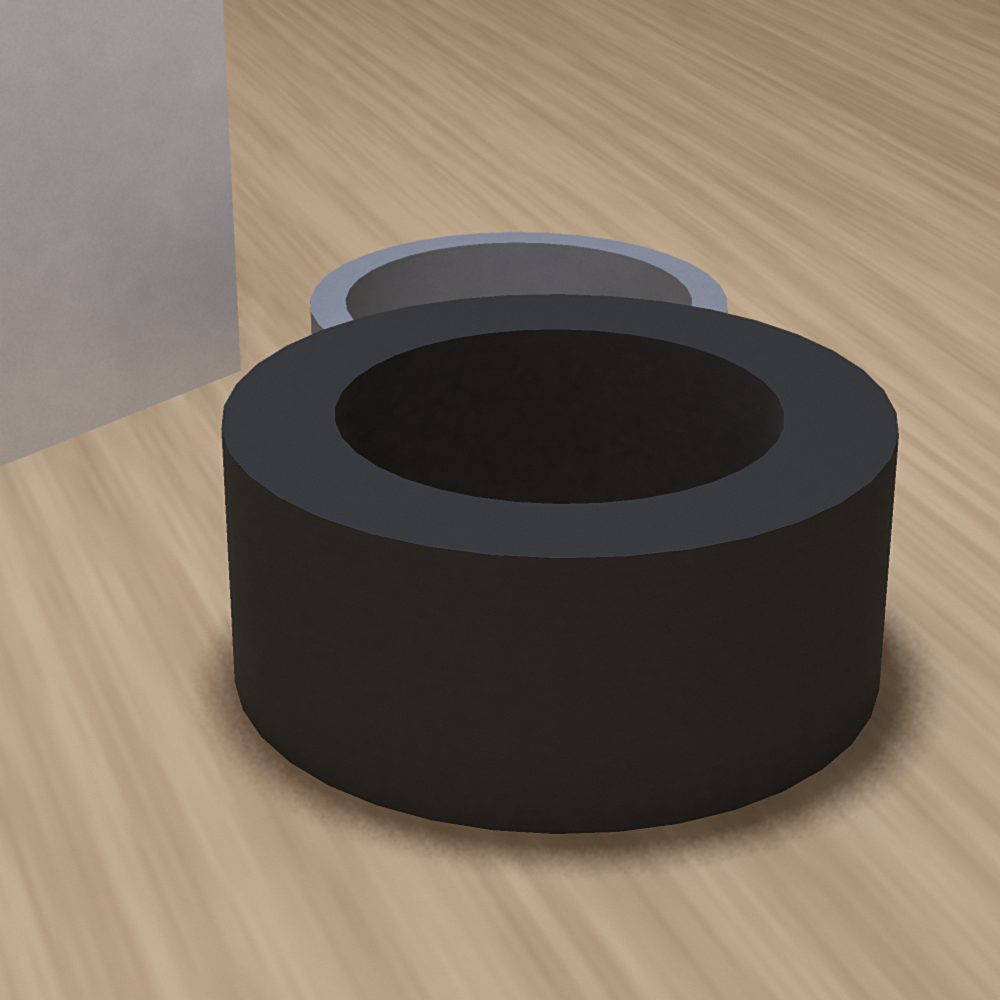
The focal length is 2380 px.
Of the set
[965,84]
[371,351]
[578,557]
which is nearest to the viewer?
[578,557]

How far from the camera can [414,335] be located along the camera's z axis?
0.434m

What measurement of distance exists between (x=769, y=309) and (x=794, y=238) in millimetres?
56

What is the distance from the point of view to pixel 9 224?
48.2cm

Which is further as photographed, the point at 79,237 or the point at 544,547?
the point at 79,237

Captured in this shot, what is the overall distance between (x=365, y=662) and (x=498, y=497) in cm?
8.7

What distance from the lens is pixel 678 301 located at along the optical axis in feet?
1.752

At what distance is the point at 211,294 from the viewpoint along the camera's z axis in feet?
1.748

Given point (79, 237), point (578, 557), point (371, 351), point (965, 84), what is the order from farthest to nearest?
point (965, 84) > point (79, 237) > point (371, 351) > point (578, 557)

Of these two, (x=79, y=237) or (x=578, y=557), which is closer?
(x=578, y=557)

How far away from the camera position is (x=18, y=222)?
484 millimetres

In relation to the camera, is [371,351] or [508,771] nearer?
[508,771]

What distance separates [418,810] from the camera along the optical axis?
375 millimetres

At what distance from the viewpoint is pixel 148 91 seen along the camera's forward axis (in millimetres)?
502

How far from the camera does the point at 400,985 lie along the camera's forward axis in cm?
33.5

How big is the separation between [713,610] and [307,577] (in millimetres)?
63

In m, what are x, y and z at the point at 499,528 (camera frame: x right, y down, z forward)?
(0.000, 0.004, 0.360)

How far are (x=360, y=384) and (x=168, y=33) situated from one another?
0.124 meters

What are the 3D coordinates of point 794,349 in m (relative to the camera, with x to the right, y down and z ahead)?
(0.053, -0.027, 0.427)

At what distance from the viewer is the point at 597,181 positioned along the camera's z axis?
679 mm

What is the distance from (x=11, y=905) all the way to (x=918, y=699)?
15.7 cm

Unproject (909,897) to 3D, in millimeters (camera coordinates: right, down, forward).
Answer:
(61, 59, 355)

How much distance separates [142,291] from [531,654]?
0.627ft
